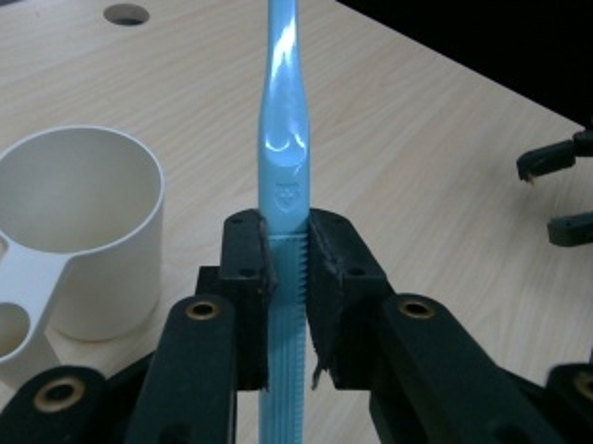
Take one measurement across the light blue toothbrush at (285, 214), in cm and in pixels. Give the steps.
Actual span ≈ 1.1 cm
Opposite edges: (263, 214), (308, 214)
Span in pixels = 308 − 263 = 45 px
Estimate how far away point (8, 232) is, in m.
0.184
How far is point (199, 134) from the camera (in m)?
0.355
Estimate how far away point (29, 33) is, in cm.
41.0
